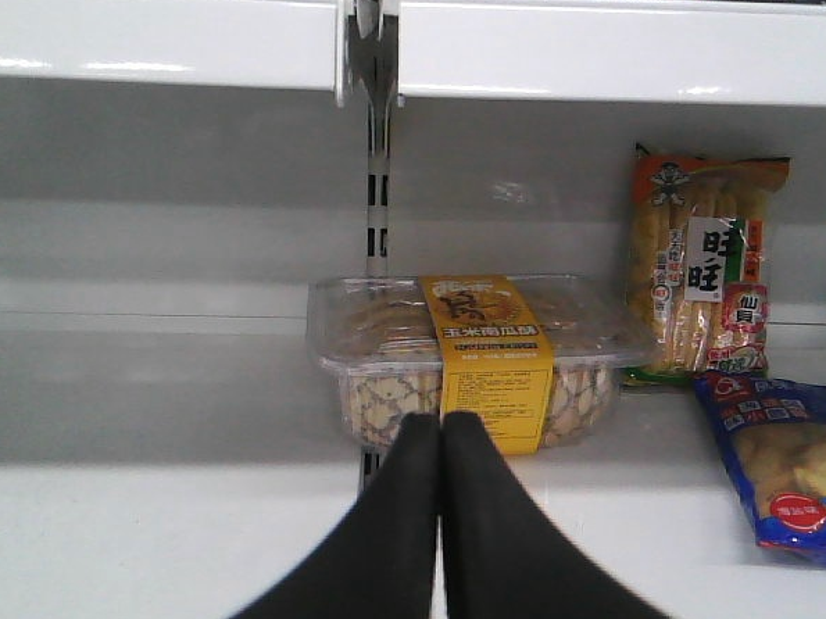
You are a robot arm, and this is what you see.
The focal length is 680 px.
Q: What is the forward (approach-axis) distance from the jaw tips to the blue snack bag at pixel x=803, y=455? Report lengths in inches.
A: 10.6
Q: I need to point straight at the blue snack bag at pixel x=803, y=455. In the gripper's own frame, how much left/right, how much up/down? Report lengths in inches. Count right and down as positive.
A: 9.2, 7.2
